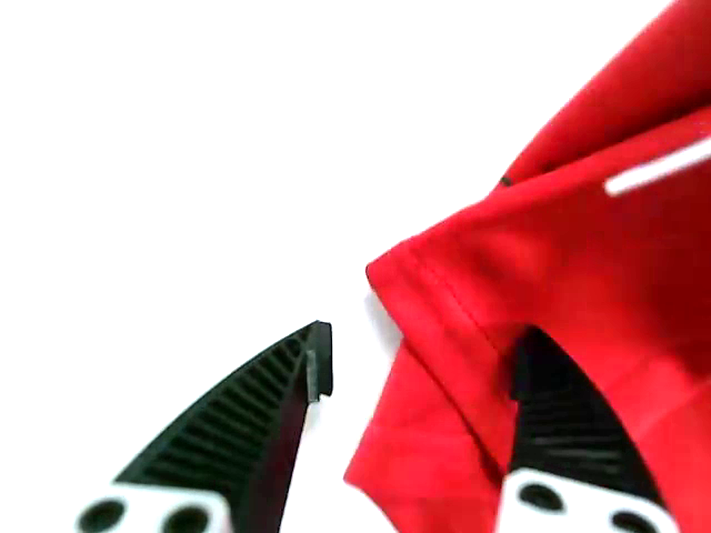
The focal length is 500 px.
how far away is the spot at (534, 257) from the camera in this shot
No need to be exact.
0.13 m
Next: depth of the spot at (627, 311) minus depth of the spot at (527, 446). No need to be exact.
0.04 m
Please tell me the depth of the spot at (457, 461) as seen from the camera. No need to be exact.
0.14 m
